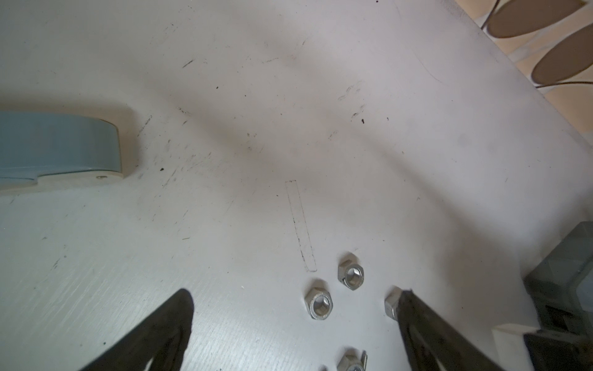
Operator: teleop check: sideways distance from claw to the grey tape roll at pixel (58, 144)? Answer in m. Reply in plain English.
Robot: 0.144 meters left, more or less.
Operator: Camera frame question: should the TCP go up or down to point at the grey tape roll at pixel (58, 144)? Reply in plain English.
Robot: The answer is up.
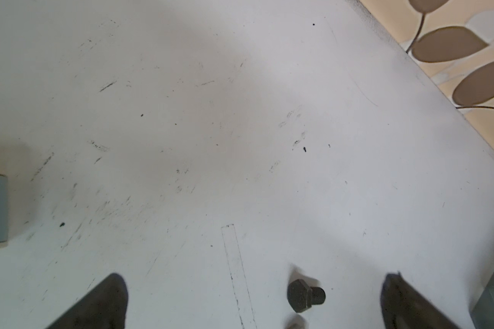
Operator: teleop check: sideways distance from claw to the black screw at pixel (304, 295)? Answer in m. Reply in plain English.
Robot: 0.043 meters right, more or less.
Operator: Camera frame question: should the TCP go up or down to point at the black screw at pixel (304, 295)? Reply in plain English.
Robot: The answer is down.
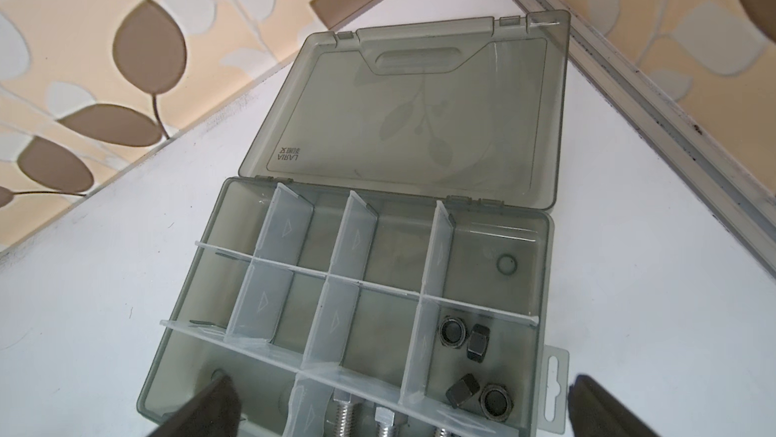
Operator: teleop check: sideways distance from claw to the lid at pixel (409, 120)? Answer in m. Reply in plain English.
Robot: 0.011 meters right, more or less.
